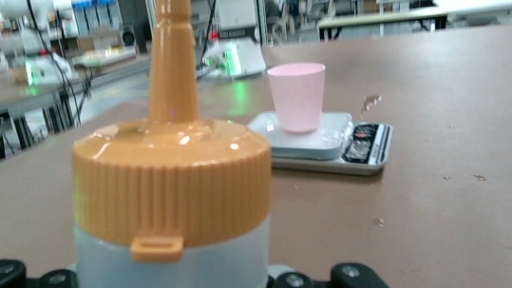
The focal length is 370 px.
> Ignore everything else; how wide is the pink cup?
6.5 cm
> camera to the pink cup distance pls
47.1 cm
